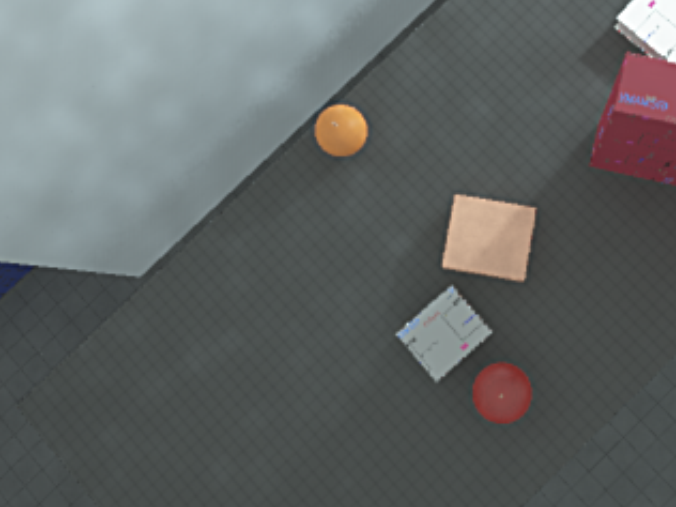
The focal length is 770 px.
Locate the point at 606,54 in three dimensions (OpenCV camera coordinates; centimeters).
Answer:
(33.1, -24.7, 90.7)

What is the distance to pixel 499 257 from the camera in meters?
0.884

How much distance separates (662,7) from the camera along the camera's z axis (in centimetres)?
86.7

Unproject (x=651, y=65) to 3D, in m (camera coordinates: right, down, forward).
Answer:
(0.279, -0.169, 0.649)

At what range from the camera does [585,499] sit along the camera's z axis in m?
1.520

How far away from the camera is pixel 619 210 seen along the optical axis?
888 millimetres

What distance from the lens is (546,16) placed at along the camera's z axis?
92.9 centimetres

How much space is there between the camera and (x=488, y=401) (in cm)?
84.8

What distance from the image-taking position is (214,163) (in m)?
1.586

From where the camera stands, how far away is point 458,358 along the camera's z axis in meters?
0.892

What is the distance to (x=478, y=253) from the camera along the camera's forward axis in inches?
35.06
